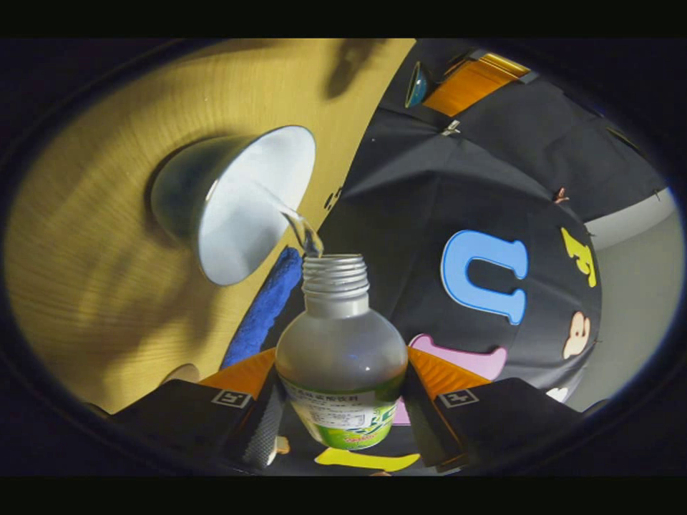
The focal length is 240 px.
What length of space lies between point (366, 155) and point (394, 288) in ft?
1.402

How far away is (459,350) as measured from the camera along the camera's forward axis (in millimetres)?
457

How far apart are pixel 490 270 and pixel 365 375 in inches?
24.61

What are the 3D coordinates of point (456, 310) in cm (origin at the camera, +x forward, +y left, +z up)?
(51.8, -27.8, -14.1)

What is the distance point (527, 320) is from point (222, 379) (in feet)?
2.272

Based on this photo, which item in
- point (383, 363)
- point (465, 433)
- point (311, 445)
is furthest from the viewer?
point (311, 445)

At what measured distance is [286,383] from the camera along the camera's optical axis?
0.311ft

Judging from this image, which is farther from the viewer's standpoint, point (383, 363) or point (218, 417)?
point (383, 363)

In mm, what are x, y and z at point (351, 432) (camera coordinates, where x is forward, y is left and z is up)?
(91, -5, -104)

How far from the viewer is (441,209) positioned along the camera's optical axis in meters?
0.611

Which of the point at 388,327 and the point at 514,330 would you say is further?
the point at 514,330

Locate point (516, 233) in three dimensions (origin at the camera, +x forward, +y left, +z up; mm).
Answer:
(578, -527, 99)

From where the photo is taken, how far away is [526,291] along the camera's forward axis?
526 mm

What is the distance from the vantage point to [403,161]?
2.029ft

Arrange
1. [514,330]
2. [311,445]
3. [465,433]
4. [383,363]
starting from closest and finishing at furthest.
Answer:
[465,433] < [383,363] < [311,445] < [514,330]

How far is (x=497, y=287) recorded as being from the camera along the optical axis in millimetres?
554

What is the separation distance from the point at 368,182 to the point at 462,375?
615mm

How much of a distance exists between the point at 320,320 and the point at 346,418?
0.059 m

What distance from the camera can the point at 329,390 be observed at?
84 mm

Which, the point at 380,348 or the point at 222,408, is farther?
the point at 380,348

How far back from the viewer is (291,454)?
0.324 meters

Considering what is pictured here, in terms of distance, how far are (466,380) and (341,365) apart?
6.1cm

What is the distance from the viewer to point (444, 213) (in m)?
0.610
